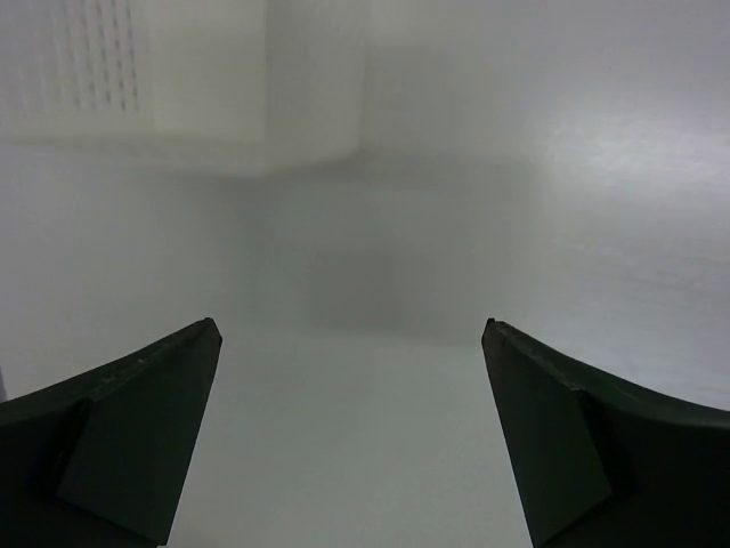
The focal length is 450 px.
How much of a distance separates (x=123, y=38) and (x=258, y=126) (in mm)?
89

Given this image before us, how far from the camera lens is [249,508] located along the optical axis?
32.1 centimetres

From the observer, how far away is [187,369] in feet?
0.41

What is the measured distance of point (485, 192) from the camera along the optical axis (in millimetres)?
221

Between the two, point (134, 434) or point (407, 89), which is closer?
point (134, 434)

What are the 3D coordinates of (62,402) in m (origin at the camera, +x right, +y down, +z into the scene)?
(-0.056, 0.023, 0.081)

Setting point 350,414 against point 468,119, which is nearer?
point 468,119

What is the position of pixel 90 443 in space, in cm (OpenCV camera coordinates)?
(-5.2, 3.2, 8.3)

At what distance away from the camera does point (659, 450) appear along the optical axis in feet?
0.20

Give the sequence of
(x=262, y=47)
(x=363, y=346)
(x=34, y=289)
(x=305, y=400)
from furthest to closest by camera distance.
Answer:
1. (x=34, y=289)
2. (x=305, y=400)
3. (x=363, y=346)
4. (x=262, y=47)

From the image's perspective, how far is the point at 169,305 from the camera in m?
0.29

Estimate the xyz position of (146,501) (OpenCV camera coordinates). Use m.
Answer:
(-0.052, 0.053, 0.103)

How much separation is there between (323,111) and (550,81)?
10.9 cm

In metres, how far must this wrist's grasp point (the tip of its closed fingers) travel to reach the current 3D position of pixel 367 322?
0.11

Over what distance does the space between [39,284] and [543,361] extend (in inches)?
13.37

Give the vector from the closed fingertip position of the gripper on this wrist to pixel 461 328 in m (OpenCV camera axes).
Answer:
(0.057, 0.011, 0.094)

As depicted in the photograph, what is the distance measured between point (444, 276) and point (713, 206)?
0.412 ft

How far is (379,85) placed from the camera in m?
0.22

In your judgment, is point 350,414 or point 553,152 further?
point 350,414

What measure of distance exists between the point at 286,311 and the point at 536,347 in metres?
0.18

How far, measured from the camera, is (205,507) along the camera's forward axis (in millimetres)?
331

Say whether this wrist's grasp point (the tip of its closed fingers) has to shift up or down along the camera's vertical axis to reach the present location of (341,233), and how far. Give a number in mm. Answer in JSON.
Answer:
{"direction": "up", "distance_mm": 41}

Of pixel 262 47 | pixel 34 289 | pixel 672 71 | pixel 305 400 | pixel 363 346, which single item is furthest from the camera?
pixel 34 289

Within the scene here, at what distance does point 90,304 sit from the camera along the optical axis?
0.30 m

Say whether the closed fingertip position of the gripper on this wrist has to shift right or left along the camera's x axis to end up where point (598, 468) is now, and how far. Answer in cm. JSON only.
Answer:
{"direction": "right", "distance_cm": 4.7}

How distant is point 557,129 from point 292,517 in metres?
0.30

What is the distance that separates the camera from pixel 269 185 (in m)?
0.25
